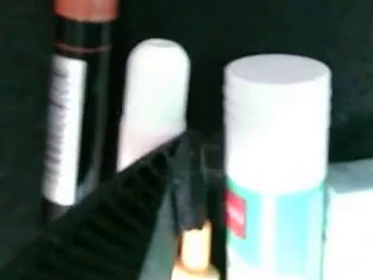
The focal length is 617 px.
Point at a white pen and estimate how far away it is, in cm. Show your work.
Pixel: (154, 92)
Opposite edges: (123, 102), (186, 107)
Apparent span = √((186 − 123)² + (107 − 102)²) = 63 px
Real span ≈ 1.3 cm
Depth = focal length × real span / apparent span = 617 × 1.3 / 63 = 12.7 cm
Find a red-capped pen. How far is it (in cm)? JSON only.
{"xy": [87, 4], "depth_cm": 11.8}
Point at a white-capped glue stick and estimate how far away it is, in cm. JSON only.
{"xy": [276, 143], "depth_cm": 12.4}
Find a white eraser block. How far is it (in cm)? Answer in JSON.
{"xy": [361, 239], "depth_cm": 14.0}
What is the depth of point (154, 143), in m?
0.13
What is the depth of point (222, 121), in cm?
13.9
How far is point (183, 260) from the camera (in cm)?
13.6
